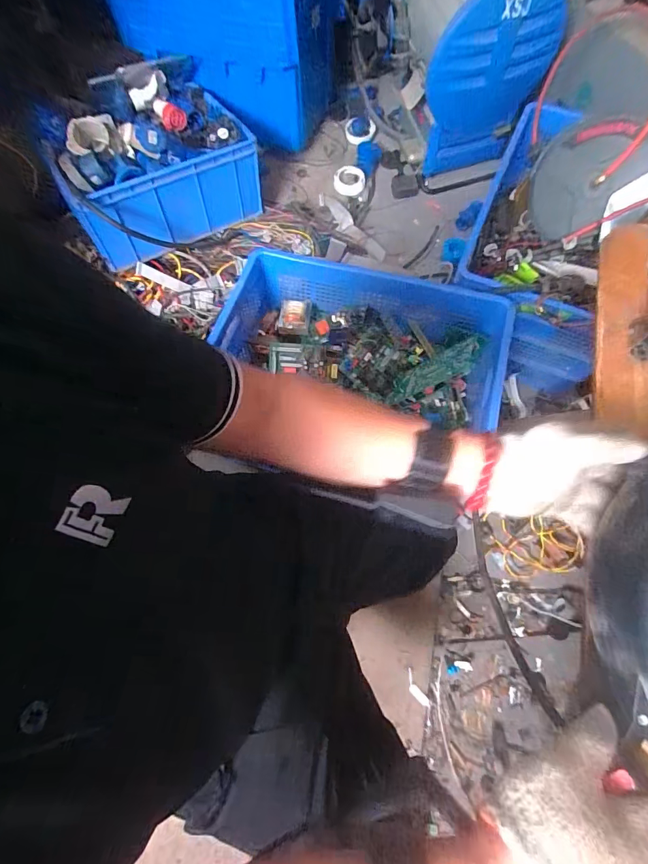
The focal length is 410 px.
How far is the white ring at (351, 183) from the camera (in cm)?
138.7
